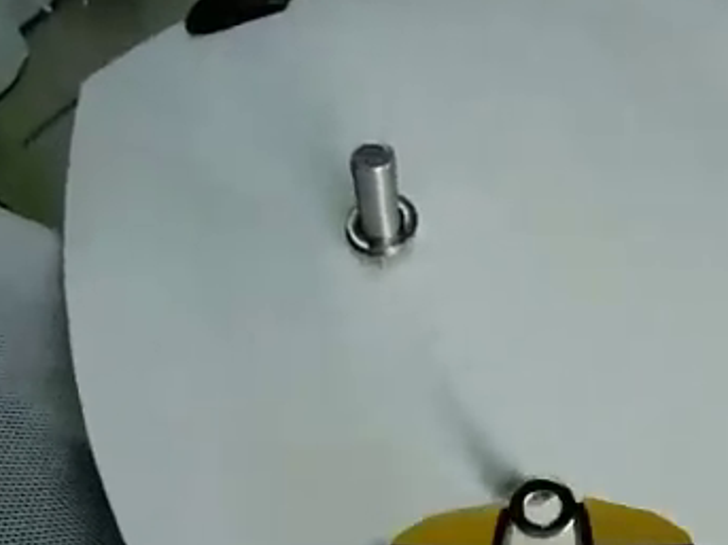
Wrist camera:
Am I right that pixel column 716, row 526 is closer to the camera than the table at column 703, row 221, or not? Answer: yes
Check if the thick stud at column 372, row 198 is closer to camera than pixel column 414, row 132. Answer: yes
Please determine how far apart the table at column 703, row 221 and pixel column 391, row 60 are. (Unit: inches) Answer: 9.9 in
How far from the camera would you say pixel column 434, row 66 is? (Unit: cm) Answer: 30.8 cm
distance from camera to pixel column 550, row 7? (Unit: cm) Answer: 35.0 cm
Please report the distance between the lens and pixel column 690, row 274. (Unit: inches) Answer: 8.0 in
